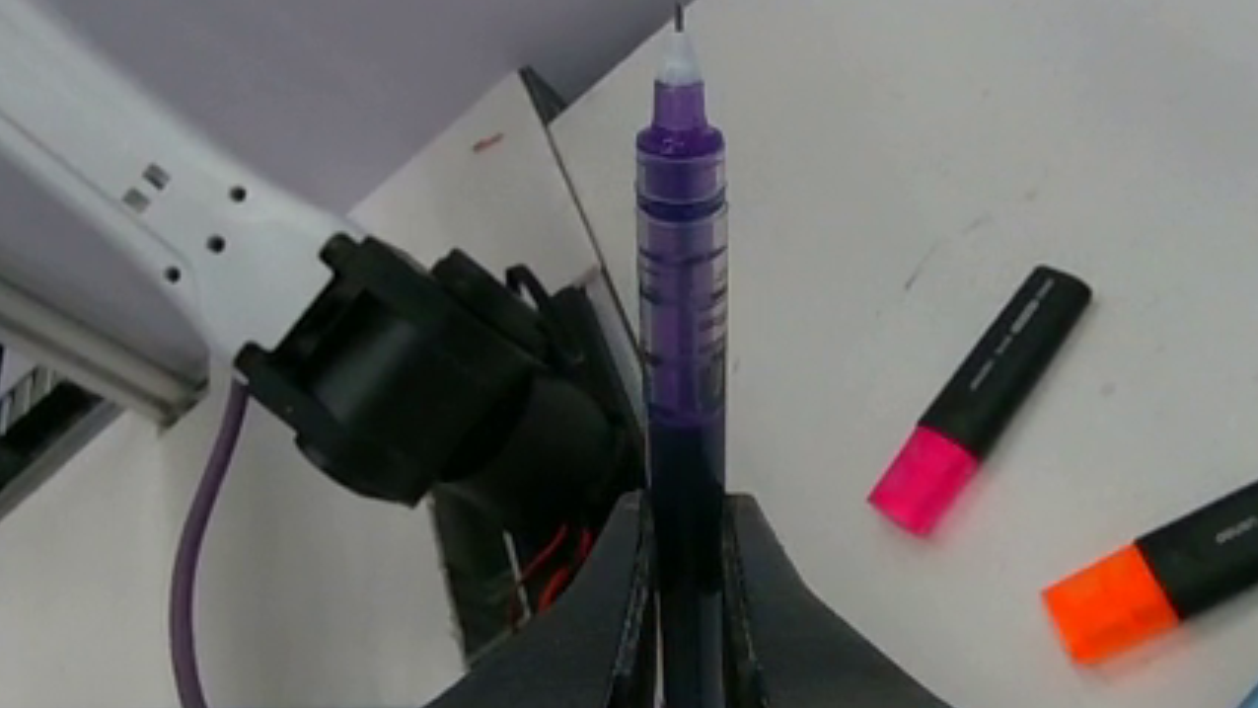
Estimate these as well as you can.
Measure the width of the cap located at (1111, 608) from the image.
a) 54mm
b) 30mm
b
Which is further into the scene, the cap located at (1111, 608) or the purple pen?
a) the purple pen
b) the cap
b
